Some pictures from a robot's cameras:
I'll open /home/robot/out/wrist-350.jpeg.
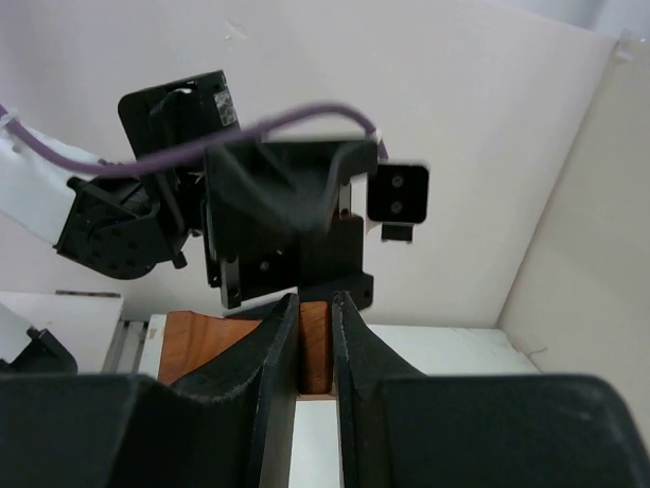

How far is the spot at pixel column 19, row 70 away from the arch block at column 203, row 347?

Best guess: 55.7 cm.

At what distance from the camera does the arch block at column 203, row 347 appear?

Maybe 15.0 cm.

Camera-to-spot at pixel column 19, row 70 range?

Depth: 52.0 cm.

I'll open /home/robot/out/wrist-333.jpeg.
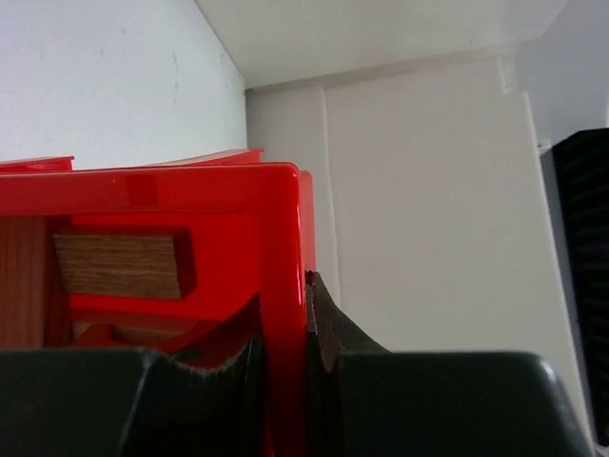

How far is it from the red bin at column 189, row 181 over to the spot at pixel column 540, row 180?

That's roughly 72.1 cm.

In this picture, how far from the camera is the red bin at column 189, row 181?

8.5 cm or so.

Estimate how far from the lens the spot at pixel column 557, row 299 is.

That's 63.1 cm.

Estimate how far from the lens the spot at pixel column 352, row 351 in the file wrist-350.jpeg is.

Approximately 9.1 cm.

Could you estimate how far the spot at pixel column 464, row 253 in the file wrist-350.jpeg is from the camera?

Approximately 79.7 cm.

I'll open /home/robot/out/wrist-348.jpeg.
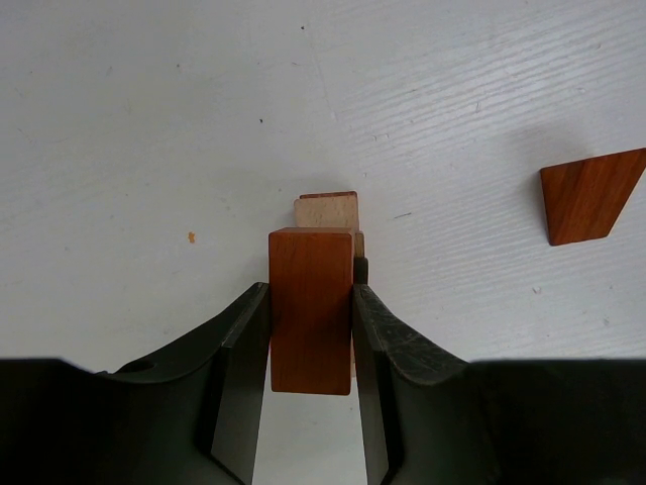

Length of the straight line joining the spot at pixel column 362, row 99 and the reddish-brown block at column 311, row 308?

About 12.3 cm apart.

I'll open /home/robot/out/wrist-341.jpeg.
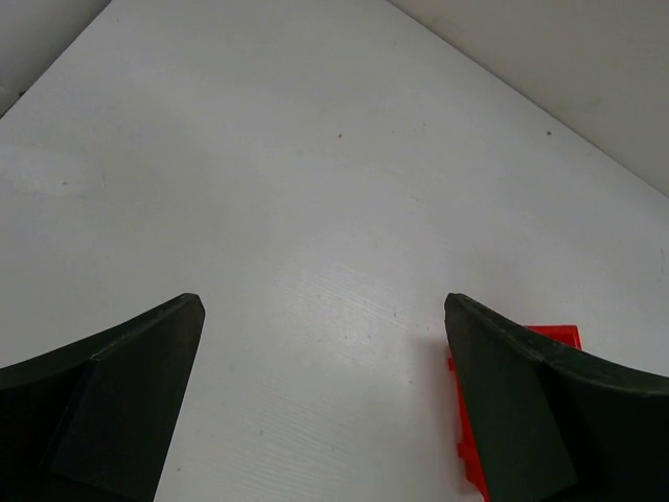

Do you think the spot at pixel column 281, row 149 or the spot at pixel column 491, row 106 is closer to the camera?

The spot at pixel column 281, row 149 is nearer the lens.

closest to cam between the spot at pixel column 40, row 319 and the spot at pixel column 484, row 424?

Going with the spot at pixel column 484, row 424.

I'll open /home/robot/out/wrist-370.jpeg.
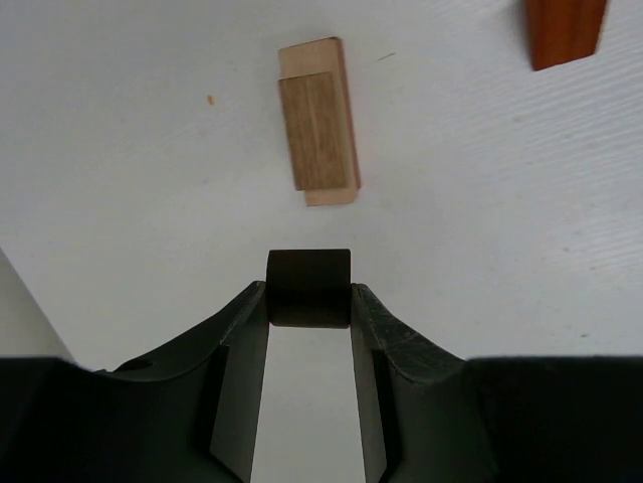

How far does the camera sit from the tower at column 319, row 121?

20.6 cm or so.

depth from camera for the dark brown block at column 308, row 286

I'd estimate 13.9 cm.

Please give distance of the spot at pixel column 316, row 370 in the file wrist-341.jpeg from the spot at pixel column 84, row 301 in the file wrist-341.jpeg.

Somewhere around 21.5 cm.

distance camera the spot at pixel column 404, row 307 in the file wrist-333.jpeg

About 67.6 cm.

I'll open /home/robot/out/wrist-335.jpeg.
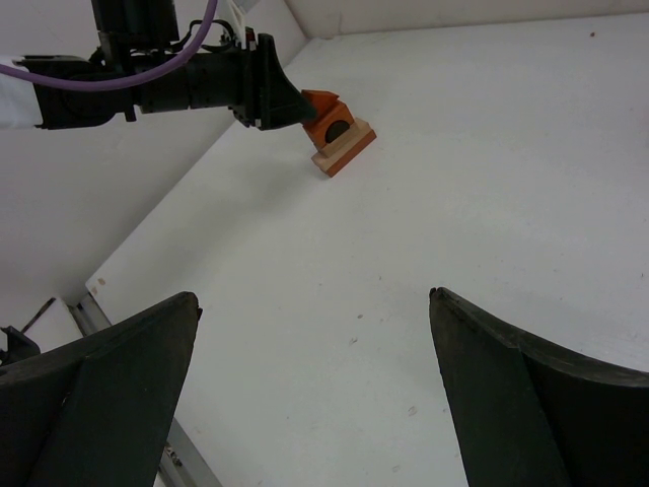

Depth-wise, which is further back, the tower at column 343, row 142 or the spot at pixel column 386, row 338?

The tower at column 343, row 142 lies farther out.

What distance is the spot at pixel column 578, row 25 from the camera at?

I'd estimate 50.9 cm.

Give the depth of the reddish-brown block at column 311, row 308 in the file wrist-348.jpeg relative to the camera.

The depth is 14.0 cm.

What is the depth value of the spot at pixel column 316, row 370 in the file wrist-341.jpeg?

I'd say 40.0 cm.

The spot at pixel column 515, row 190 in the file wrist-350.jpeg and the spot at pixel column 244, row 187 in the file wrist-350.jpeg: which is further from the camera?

That would be the spot at pixel column 515, row 190 in the file wrist-350.jpeg.

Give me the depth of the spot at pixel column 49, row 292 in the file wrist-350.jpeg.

67.3 cm from the camera.

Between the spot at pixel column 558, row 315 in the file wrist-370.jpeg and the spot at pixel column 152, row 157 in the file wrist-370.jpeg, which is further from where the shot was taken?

The spot at pixel column 152, row 157 in the file wrist-370.jpeg.

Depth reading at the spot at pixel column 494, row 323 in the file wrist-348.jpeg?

21.5 cm from the camera.

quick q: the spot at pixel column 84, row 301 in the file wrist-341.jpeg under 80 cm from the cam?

Yes

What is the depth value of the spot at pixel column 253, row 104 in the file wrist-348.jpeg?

Roughly 21.2 cm.

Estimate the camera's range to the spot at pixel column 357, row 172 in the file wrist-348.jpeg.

About 21.2 cm from the camera.

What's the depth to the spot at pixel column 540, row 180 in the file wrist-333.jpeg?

Approximately 65.3 cm.

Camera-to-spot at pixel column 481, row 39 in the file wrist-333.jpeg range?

64.2 cm.

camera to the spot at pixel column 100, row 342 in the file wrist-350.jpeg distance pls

60.2 cm from the camera.

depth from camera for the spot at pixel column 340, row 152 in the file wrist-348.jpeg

21.1 cm, roughly.

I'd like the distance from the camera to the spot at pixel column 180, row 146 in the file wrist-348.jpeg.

About 21.8 cm.

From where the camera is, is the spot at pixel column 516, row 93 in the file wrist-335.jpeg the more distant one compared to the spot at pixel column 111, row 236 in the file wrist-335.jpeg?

No

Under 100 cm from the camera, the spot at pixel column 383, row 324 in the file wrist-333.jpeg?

Yes

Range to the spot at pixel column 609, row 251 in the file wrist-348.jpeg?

Around 20.6 cm.

